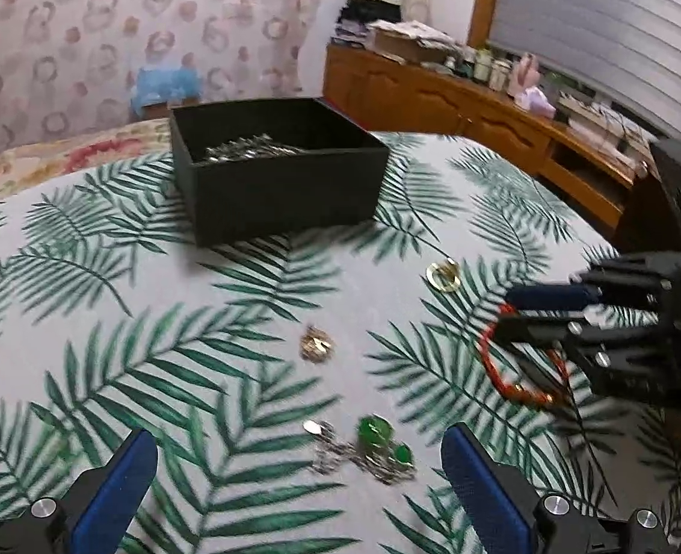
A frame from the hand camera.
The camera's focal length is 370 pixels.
Input: I'd like the distance from the camera to the surface at (411, 180). In inches, please. Digits only.
Output: 13.1
Input: The surface at (276, 236) or the surface at (23, 320), farther from camera?
Output: surface at (276, 236)
Input: does the surface at (174, 385) sit further than 3 inches away from the lens
(yes/no)
Output: yes
Input: What's the distance to the surface at (517, 340) from the camera position, in inches? Digits only.
Output: 7.5
Input: Tell me if the surface at (26, 301) is beyond 4 inches from the camera. (yes/no)
Output: yes
Input: Length of the straight line joining the surface at (517, 340) and the surface at (23, 320), in inches? Digits only.
Output: 11.0
Input: From this vantage point, how far off is the surface at (227, 248), in inches? Digits only.
Output: 8.6
